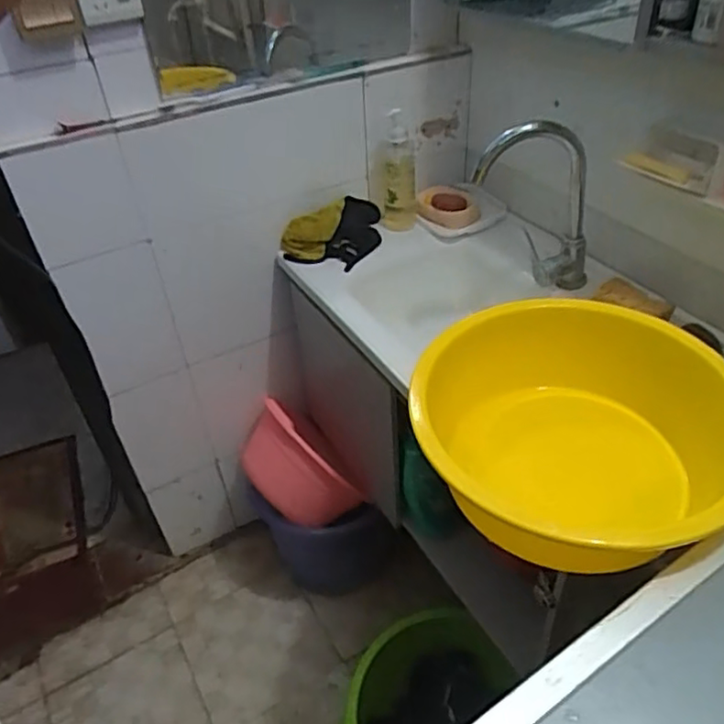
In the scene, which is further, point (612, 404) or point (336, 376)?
point (336, 376)

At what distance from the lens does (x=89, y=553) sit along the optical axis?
160.2 centimetres

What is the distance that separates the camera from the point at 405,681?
123.6 centimetres

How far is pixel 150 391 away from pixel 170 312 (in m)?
0.189

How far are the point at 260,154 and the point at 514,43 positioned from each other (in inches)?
18.35

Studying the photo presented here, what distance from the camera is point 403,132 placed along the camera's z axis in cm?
109.8

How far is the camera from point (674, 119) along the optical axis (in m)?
0.815

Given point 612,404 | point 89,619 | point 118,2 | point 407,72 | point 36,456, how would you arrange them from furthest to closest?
point 36,456 → point 89,619 → point 407,72 → point 118,2 → point 612,404

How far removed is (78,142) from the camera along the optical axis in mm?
1020

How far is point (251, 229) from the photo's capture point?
119.7 cm

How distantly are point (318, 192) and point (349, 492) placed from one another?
581 millimetres

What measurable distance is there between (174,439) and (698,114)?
112.7 centimetres

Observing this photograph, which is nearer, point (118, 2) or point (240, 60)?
point (118, 2)

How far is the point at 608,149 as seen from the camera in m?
0.948

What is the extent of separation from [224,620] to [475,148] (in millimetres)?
1164

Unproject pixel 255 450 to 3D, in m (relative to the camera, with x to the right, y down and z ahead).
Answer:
(-0.213, 0.176, 1.257)

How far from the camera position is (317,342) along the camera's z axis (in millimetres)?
1281

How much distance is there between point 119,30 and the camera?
0.942 metres

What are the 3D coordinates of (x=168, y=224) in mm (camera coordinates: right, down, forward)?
(-352, -249, 1148)

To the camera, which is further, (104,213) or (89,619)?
(89,619)

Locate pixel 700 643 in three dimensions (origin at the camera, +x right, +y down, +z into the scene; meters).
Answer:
(0.297, 0.247, 0.551)

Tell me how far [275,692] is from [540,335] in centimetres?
98.1

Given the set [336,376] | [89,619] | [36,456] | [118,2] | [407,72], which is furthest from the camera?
[36,456]
